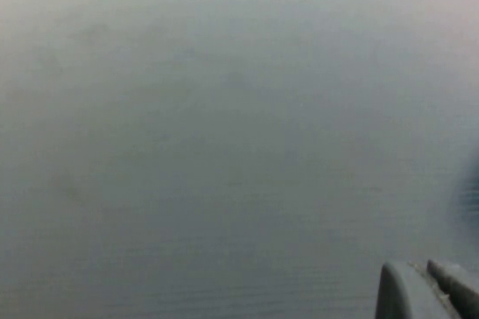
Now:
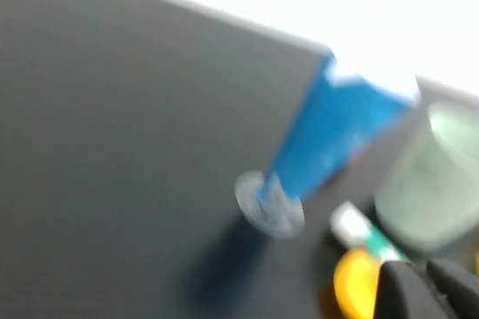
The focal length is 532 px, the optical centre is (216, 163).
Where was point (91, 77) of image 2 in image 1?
out of view
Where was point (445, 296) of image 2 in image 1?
on the gripper
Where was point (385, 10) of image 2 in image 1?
out of view
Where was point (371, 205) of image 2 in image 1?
out of view
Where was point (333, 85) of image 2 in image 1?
out of view
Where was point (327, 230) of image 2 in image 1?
out of view
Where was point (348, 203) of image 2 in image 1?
out of view
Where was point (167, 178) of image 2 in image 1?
[417, 56]
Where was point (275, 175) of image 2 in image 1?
out of view
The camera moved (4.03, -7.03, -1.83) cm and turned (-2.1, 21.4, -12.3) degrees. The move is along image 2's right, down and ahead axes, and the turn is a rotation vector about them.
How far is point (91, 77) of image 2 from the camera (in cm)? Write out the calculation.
In image 1: out of view, so can't triangulate
Estimated depth ~ 40.2 cm
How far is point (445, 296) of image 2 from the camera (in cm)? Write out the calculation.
In image 1: it moves with the camera, so can't triangulate
Estimated depth ~ 9.7 cm
